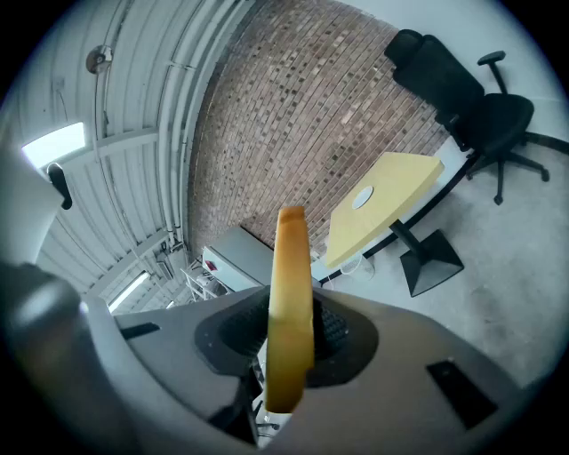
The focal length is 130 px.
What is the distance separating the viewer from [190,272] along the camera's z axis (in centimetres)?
226.4

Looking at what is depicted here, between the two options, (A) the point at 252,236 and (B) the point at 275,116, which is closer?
(B) the point at 275,116

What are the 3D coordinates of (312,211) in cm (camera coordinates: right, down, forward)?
(29.4, -14.8, 140.3)

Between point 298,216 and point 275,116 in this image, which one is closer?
point 298,216

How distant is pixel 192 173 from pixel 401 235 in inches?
102.30

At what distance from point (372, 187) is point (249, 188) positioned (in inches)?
51.44

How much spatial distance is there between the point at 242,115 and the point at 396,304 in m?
2.19

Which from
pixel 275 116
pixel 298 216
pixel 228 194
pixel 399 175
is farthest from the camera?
pixel 228 194

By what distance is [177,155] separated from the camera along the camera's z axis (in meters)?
1.40

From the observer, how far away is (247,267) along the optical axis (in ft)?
5.01

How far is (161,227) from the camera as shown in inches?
94.11

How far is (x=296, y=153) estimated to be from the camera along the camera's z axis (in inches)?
45.33

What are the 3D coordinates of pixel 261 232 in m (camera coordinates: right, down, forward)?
(-0.322, 0.105, 1.862)

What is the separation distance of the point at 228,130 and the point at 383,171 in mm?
1518

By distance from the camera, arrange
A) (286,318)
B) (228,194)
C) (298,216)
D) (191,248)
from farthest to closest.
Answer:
(191,248) → (228,194) → (298,216) → (286,318)

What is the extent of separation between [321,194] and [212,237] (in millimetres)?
2274

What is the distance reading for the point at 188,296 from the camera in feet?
14.36

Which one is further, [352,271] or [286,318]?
[352,271]

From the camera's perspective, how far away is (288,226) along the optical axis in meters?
0.11

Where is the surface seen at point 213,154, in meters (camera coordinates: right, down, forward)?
(-0.899, -0.898, 1.475)

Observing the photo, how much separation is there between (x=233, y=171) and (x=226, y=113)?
67.8 cm

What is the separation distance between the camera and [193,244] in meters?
3.13

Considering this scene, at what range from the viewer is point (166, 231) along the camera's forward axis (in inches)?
95.87
